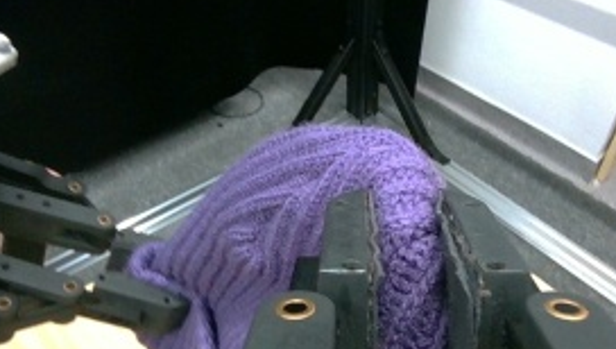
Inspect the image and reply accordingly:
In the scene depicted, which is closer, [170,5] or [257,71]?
[170,5]

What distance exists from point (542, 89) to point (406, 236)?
1521 mm

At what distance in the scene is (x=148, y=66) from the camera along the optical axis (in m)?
1.550

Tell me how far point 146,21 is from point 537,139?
122.3 centimetres

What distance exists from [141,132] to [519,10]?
1227 millimetres

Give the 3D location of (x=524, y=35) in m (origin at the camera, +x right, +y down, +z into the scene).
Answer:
(0.635, -0.409, 1.401)

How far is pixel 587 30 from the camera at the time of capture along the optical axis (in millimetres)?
1236

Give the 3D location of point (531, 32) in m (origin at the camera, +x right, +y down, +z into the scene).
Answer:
(0.646, -0.411, 1.380)

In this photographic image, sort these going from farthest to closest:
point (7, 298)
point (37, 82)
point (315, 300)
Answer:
point (37, 82)
point (7, 298)
point (315, 300)

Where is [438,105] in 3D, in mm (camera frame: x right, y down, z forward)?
(475, -250, 1758)

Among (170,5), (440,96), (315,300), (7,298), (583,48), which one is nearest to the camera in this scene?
(315,300)

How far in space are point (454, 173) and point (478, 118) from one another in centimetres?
29.7

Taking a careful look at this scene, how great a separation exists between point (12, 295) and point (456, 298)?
0.172 m

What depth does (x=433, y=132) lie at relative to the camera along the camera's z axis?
5.398ft

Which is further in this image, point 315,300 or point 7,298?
point 7,298

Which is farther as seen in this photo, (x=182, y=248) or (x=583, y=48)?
(x=583, y=48)

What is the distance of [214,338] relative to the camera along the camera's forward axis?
198 millimetres

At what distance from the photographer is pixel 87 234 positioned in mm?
232

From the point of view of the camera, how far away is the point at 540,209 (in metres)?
1.345

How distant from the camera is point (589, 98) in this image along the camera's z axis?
1.309 meters

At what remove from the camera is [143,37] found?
148.8cm

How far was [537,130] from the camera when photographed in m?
1.490

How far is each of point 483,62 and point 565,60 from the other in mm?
289
